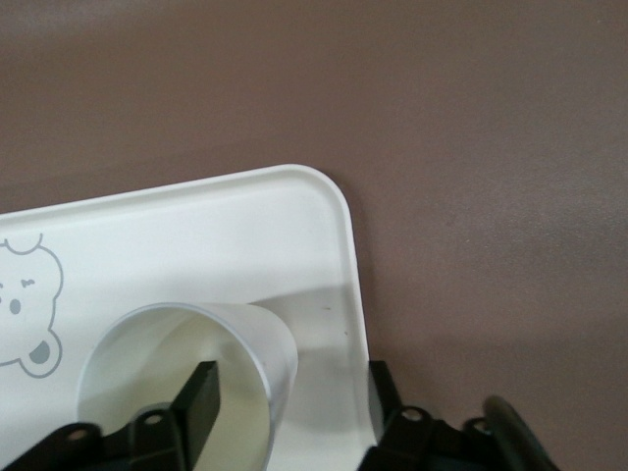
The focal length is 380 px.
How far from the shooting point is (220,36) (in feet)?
0.755

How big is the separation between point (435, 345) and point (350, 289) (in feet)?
0.174

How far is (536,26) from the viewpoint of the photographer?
0.657ft

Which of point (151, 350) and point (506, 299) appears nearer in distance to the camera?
point (151, 350)

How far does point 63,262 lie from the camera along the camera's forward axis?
0.236 m

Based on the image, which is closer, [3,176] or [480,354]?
[480,354]

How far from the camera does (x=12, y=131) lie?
25.2 cm

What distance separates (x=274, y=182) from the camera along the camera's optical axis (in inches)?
8.45

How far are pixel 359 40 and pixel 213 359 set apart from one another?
19.8cm

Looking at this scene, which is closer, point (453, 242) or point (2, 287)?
point (453, 242)

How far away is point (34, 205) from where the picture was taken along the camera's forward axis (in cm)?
24.6

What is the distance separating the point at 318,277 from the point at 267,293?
3.1cm

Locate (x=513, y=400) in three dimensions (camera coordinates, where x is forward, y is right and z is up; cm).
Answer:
(19.2, 10.0, -8.3)

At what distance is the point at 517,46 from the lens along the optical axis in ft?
0.660

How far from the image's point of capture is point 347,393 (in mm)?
203

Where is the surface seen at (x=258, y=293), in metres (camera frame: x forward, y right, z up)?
(0.214, -0.033, -0.032)

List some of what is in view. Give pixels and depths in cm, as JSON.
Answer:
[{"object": "tray", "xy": [196, 235], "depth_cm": 22.2}]

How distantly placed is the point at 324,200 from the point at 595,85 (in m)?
0.152
